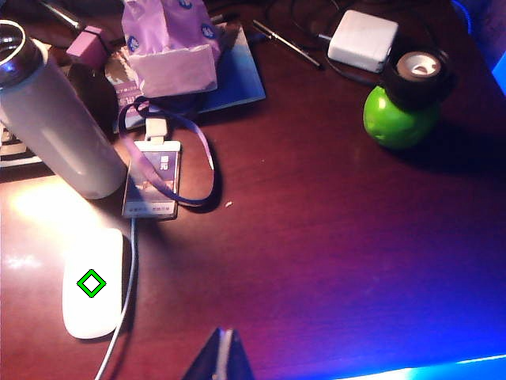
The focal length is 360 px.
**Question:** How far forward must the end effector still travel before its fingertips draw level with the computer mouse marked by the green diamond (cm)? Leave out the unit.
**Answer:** 21.0

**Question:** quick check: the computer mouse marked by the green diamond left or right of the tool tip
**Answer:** left

